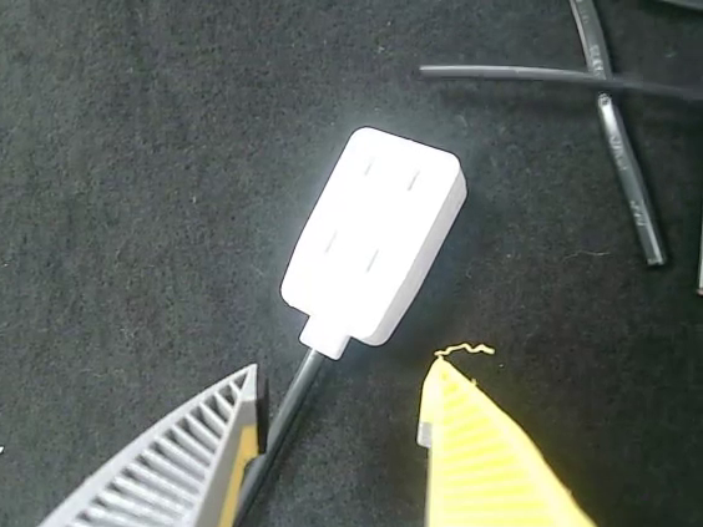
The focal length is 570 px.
The white outlet socket seen at <373, 249> less wide than 0.5 in? No
length the white outlet socket seen at <373, 249> please
Answer in inches. Round it. I'd say 2 in.
Estimate how far from the lens the white outlet socket seen at <373, 249> is. Answer in inches. Round it. Maybe 5 in.
